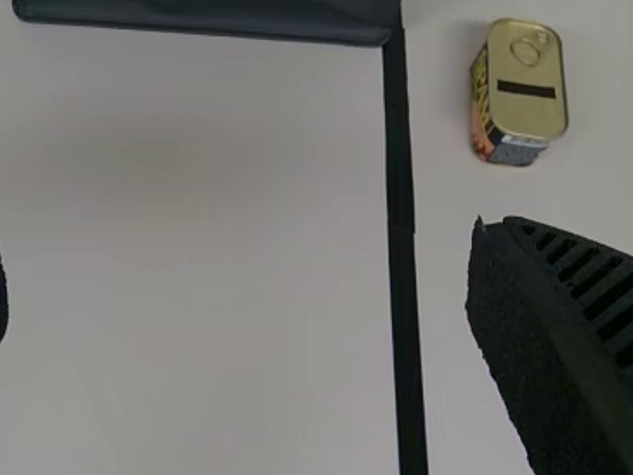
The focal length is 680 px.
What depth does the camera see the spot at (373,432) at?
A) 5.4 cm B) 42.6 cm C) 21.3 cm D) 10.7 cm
B
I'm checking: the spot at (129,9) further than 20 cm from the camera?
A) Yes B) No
A
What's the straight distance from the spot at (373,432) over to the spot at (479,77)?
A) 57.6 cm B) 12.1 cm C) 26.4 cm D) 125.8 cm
C
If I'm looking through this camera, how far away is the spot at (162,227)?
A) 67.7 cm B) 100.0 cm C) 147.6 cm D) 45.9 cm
D
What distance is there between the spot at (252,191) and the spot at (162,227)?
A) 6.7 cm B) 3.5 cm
A
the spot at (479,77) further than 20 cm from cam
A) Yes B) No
A
